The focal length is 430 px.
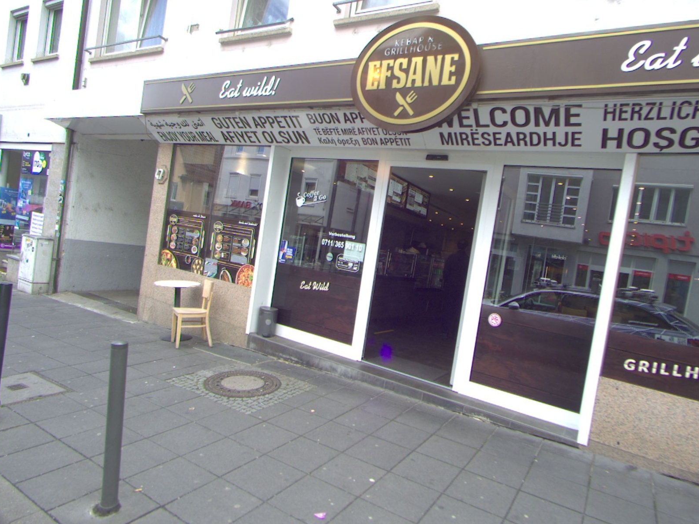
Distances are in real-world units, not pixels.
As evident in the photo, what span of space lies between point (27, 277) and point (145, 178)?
2949mm

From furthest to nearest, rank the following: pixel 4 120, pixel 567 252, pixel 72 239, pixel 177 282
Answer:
pixel 567 252 > pixel 4 120 > pixel 72 239 > pixel 177 282

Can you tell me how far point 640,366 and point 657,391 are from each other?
0.72ft

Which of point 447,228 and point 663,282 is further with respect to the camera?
point 447,228

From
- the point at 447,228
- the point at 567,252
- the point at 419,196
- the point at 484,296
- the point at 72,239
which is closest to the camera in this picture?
the point at 484,296

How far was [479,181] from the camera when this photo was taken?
652 cm

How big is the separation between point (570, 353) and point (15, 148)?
11777mm

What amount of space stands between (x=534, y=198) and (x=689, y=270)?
7.40 meters

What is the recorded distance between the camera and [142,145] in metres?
9.67

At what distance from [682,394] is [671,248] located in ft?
30.2

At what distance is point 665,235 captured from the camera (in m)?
8.60

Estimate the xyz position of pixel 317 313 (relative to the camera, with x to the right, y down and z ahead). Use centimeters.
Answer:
(-41, 65, 557)

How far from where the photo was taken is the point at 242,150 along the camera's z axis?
6.82 meters

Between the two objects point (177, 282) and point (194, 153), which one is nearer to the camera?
point (177, 282)

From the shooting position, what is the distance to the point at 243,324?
585 cm

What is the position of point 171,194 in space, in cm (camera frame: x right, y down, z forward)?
(-281, -103, 698)

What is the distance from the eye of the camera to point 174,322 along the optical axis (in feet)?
19.2

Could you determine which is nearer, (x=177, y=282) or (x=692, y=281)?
(x=177, y=282)

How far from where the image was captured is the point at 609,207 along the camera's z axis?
21.9 ft

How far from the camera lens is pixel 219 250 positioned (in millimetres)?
6249

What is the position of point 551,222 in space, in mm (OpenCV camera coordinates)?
(4541, -863, 9509)

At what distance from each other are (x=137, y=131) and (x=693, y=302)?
13.7m

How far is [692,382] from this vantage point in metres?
3.23
